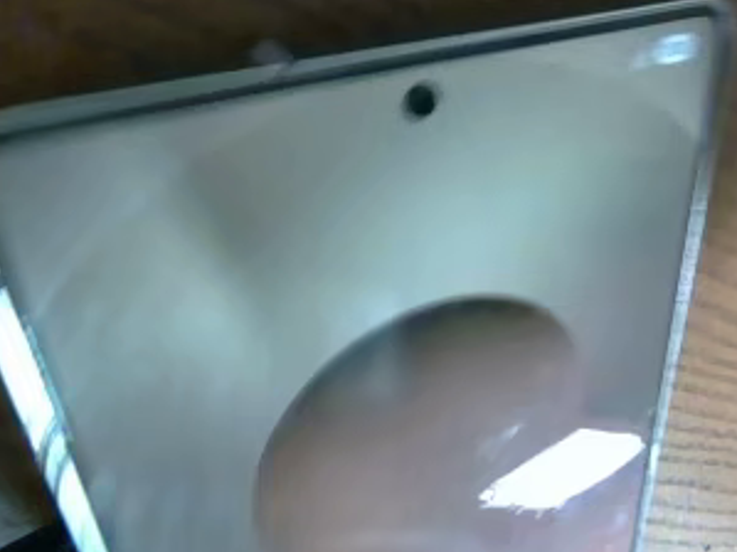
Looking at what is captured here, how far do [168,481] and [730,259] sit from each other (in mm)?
88

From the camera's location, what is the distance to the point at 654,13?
3.62 inches

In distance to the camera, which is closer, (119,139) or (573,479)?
(119,139)

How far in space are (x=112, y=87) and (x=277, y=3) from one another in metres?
0.017

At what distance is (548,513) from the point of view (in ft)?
0.391

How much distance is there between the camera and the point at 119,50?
0.075 m

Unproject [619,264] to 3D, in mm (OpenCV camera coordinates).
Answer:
(32, -1, 100)

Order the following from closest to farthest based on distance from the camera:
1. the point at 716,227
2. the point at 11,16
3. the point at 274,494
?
1. the point at 11,16
2. the point at 274,494
3. the point at 716,227

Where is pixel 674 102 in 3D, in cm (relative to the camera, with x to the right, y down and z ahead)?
(3.7, -2.1, 9.3)

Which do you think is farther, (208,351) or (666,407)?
(666,407)

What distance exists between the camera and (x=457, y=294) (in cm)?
9.1

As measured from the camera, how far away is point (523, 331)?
0.099m

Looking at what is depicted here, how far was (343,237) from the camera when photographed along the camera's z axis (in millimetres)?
82

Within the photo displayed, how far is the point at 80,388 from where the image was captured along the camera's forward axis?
7.8cm

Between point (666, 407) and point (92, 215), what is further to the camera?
point (666, 407)

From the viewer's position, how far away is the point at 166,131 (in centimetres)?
7.2

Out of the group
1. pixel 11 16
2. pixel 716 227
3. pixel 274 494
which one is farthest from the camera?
pixel 716 227

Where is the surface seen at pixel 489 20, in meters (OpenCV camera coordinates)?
(0.013, -0.028, 0.086)

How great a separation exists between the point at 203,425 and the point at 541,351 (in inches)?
1.68

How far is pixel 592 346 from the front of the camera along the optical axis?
0.105 metres

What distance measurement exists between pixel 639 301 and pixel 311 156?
0.171ft

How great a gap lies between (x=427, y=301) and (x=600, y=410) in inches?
1.52
